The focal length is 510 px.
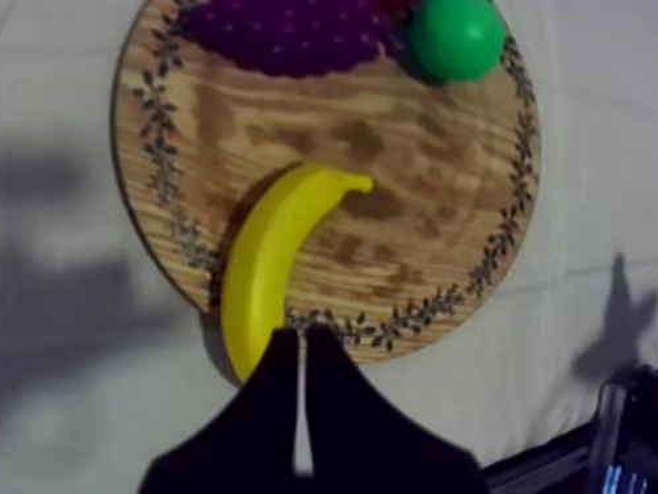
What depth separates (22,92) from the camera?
0.257 meters

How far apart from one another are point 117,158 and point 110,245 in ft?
0.171

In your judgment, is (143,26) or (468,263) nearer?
(143,26)

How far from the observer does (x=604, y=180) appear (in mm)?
468

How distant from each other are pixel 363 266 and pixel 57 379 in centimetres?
21.4

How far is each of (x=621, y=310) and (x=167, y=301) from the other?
460 mm

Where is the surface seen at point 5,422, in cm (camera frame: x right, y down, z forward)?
(-19.8, 10.9, 25.4)

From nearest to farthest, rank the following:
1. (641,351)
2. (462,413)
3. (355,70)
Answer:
(355,70) → (462,413) → (641,351)

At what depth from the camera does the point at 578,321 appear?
0.450 metres

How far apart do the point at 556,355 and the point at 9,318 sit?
0.447 metres

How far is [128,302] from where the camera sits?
288 mm

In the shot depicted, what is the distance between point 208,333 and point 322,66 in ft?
0.591

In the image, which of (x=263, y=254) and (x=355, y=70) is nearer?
(x=263, y=254)

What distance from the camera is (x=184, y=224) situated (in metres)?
0.292

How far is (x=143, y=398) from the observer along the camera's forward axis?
0.291 metres

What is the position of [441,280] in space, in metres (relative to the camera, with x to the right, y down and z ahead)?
(0.083, 0.025, 0.369)

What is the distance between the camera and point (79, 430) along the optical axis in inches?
10.78

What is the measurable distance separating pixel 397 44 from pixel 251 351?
226 millimetres

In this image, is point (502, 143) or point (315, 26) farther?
point (502, 143)

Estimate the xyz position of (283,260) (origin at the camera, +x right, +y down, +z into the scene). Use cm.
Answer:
(-2.6, 0.8, 28.2)

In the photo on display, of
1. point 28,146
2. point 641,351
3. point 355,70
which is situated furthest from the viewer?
point 641,351

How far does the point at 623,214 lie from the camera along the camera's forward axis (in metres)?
0.483

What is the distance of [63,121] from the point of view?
10.60 inches
